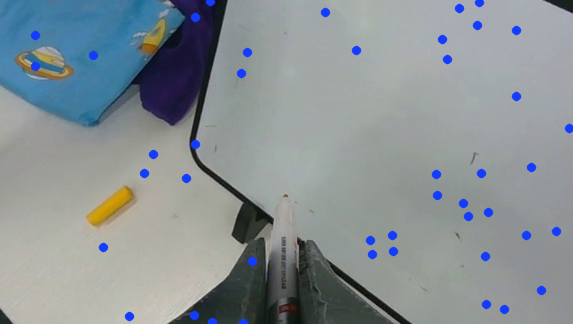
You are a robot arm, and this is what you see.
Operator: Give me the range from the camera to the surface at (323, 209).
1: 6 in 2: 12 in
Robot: 2
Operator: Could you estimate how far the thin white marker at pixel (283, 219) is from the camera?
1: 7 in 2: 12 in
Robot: 1
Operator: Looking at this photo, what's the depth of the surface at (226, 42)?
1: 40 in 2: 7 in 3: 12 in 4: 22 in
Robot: 3
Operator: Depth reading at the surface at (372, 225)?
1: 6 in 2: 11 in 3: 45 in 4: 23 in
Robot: 2
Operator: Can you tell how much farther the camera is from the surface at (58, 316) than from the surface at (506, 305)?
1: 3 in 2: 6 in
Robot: 1
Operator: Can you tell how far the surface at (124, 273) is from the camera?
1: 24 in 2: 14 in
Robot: 2
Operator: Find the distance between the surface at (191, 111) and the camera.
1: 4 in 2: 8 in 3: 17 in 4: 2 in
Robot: 3
